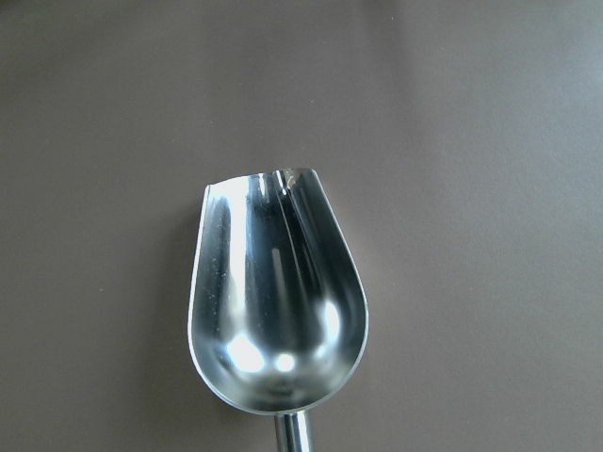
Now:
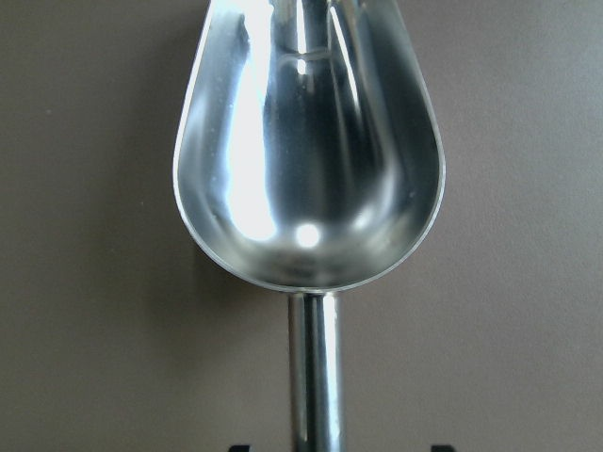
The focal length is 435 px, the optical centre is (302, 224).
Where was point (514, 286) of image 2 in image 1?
[449, 377]
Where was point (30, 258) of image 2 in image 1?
[96, 398]
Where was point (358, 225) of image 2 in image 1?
[318, 352]
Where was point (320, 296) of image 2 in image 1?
[294, 415]
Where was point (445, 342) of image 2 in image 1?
[403, 427]
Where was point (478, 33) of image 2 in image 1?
[394, 191]
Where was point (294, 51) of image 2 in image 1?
[263, 229]
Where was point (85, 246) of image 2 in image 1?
[133, 385]
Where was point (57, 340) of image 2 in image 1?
out of view
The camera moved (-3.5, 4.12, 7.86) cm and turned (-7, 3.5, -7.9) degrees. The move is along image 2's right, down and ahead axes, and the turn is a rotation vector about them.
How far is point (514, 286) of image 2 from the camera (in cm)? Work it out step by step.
Match in image 1: (449, 377)
Lens distortion: small
Corrected for the turn = (449, 377) rotated by (7, -3.5, 7.9) degrees = (398, 333)
Shift in x = 398 - 514 = -116 px
Pixels from centre = 398 - 302 = 96 px
Depth = (focal length * move right - pixels from centre * move ahead) / shift = (435 * (-3.5) - 96 * 7.86) / (-116) = (-1522.5 - 754.56) / (-116) = -2277.06 / (-116) = 19.6 cm
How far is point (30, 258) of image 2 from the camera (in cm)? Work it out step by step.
Match in image 1: (96, 398)
Lens distortion: small
Corrected for the turn = (96, 398) rotated by (7, -3.5, 7.9) degrees = (52, 313)
Shift in y = 313 - 258 = 55 px
Pixels from centre = 313 - 224 = 89 px
Depth = (focal length * move down - pixels from centre * move ahead) / shift = (435 * 4.12 - 89 * 7.86) / 55 = (1792.2 - 699.54) / 55 = 1092.66 / 55 = 19.9 cm
